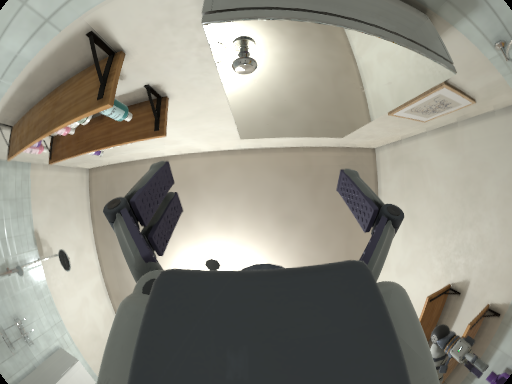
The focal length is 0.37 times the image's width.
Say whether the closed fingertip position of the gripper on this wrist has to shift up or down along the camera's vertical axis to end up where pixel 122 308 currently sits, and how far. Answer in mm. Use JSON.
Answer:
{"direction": "down", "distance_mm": 37}

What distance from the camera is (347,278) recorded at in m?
0.020

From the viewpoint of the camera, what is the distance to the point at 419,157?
39.55 inches

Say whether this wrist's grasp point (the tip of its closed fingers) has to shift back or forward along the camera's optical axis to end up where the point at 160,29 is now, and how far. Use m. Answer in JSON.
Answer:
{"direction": "forward", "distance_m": 0.119}

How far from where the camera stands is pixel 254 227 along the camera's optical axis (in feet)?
5.300

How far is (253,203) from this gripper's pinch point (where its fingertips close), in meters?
1.482

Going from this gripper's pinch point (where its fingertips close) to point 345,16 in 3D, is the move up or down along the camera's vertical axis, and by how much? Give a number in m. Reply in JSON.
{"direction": "up", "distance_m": 0.211}

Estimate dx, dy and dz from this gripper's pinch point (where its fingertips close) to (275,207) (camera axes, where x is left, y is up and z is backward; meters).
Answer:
(-0.166, -0.139, -1.479)

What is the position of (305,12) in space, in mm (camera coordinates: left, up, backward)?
(-57, 208, -144)

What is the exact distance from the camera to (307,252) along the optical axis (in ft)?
5.319

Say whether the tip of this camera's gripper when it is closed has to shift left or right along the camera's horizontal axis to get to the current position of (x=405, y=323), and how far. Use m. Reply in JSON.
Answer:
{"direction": "right", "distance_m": 0.034}

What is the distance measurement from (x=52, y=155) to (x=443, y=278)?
241.9cm

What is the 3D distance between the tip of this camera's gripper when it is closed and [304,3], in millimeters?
230

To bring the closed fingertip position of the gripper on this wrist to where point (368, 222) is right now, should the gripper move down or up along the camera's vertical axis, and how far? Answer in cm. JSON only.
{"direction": "down", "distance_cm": 2.4}

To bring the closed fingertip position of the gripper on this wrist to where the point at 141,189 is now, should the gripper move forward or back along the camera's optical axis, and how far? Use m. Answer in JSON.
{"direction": "back", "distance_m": 0.043}

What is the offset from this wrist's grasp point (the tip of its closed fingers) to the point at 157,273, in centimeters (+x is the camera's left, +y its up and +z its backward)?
(3.0, -3.1, 8.6)

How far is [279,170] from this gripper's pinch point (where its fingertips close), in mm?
1495

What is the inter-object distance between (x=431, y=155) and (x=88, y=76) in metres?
1.721

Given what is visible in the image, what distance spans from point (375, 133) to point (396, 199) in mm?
647

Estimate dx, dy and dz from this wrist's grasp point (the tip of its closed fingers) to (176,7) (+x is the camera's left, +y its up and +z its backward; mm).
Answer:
(146, 330, -72)
